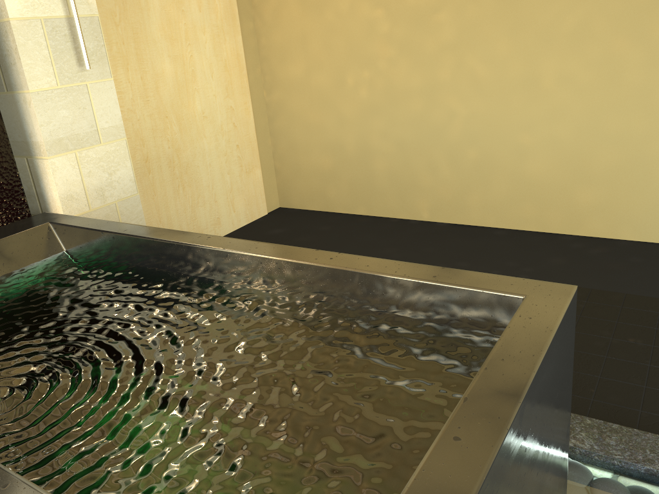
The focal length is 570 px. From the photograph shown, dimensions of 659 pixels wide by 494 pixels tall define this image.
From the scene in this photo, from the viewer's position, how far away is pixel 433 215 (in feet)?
13.3

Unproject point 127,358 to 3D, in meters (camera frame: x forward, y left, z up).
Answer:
(1.44, 0.51, -0.30)

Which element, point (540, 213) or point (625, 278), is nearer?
point (625, 278)

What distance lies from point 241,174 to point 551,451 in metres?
3.43

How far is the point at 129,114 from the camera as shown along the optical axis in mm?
3441

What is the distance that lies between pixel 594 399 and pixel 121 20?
3.13 m

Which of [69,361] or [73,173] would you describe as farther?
[73,173]

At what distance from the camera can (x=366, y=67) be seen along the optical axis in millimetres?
3932

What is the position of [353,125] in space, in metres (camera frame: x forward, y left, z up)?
(4.15, -0.18, 0.82)

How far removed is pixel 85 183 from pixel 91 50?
26.0 inches

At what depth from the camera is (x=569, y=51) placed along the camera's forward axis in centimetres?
323

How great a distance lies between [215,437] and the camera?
1.11 metres

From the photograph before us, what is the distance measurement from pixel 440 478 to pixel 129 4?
3.36 metres

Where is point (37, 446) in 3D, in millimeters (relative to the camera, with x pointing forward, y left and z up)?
(1153, 590, -420)

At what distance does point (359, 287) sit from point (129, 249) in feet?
3.14

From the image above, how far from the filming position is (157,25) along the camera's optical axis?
3547 mm

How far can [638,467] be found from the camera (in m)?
1.67

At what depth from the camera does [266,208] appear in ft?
15.2

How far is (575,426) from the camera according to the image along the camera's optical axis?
6.04 feet

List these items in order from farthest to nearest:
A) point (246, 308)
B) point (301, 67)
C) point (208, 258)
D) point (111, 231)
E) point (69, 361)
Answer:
point (301, 67), point (111, 231), point (208, 258), point (246, 308), point (69, 361)

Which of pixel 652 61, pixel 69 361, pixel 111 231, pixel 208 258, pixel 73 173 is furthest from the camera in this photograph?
pixel 652 61

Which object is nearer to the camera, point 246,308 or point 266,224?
point 246,308

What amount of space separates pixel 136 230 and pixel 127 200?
1.13m
